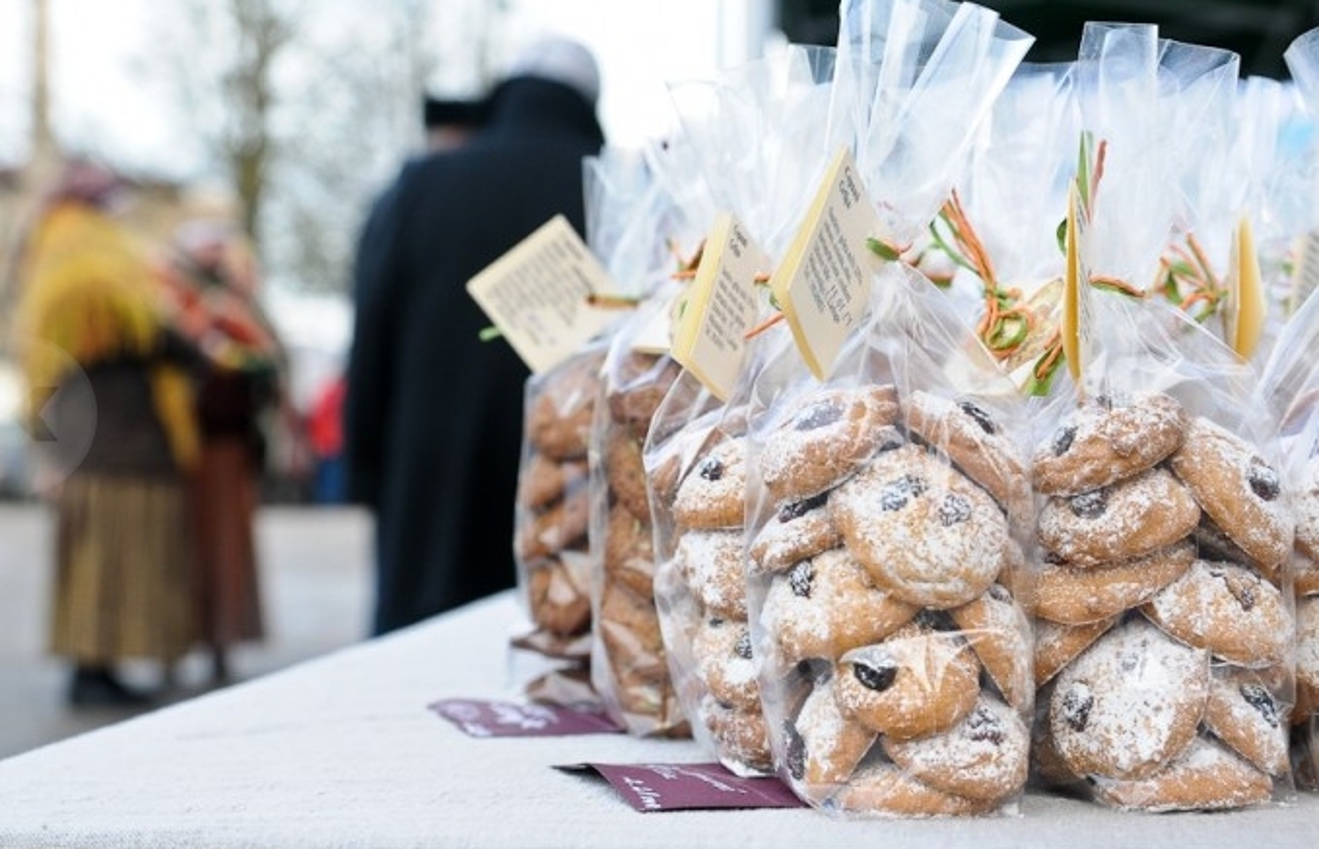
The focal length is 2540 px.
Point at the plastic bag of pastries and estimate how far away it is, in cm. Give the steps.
Position in the image: (1154, 492)
Opposite edges: (1125, 26), (1172, 807)
Span in the image = sqrt((1172 - 1125)^2 + (807 - 26)^2) = 782 px
Real span ≈ 28.8 cm
Depth = focal length * real span / span in the image = 2540 * 28.8 / 782 = 93.5 cm
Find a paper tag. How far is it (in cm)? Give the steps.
Position in the image: (690, 787)
Opposite edges: (556, 768), (805, 803)
Span in the image = sqrt((805 - 556)^2 + (803 - 768)^2) = 251 px
Real span ≈ 9.3 cm
Depth = focal length * real span / span in the image = 2540 * 9.3 / 251 = 94.1 cm
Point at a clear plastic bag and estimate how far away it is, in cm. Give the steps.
Position in the image: (630, 539)
Opposite edges: (634, 733), (638, 309)
Span in the image = sqrt((638 - 634)^2 + (733 - 309)^2) = 424 px
Real span ≈ 17.7 cm
Depth = focal length * real span / span in the image = 2540 * 17.7 / 424 = 106.0 cm
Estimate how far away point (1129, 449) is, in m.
0.927
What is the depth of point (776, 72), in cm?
102.8
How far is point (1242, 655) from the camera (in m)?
0.924
